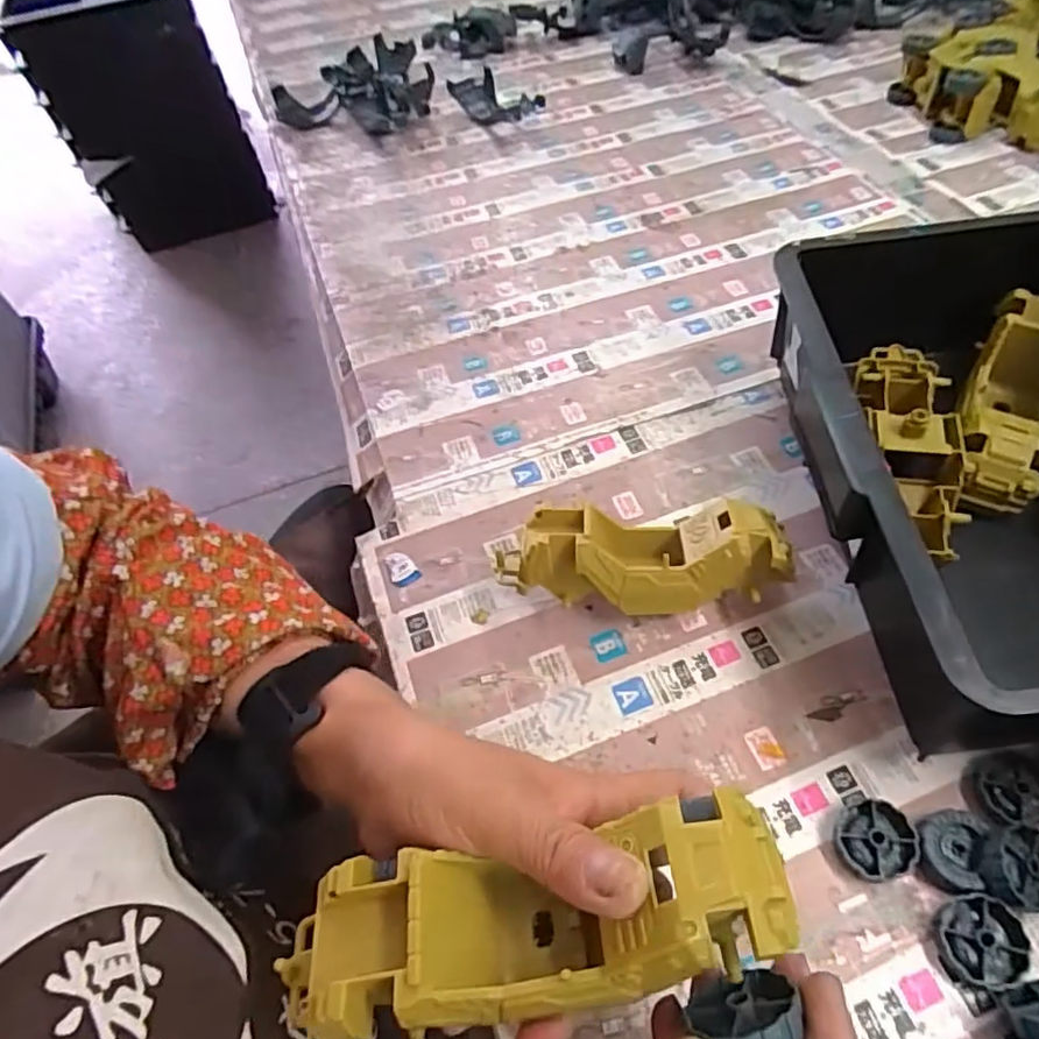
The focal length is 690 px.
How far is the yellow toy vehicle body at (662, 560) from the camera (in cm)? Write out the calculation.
Edges: (496, 569), (793, 554)
True span ~ 18.0 cm
Apparent span = sqrt((793 - 496)**2 + (569 - 554)**2) = 297 px
Distance = focal length * true span / apparent span = 690 * 18.0 / 297 = 41.8 cm
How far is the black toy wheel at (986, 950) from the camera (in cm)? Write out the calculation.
Edges: (931, 940), (1030, 940)
True span ~ 4.6 cm
Apparent span = 1030 - 931 = 99 px
Distance = focal length * true span / apparent span = 690 * 4.6 / 99 = 32.1 cm
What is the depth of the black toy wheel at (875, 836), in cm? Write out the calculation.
Edges: (831, 842), (918, 842)
True span ~ 4.4 cm
Apparent span = 918 - 831 = 87 px
Distance = focal length * true span / apparent span = 690 * 4.4 / 87 = 34.9 cm
